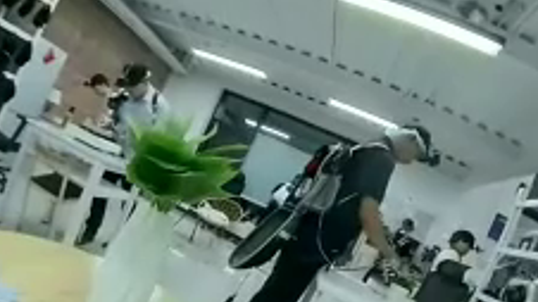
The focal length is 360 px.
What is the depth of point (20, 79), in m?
3.350
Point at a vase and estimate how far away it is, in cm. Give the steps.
Location: (124, 279)
Edges: (97, 271), (151, 295)
Size in the image = sqrt((151 - 97)**2 + (295 - 271)**2) = 59 px
Actual size ~ 7.1 cm
Depth = focal length * actual size / size in the image = 360 * 7.1 / 59 = 43.3 cm
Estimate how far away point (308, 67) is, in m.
4.433
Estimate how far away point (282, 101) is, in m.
4.754
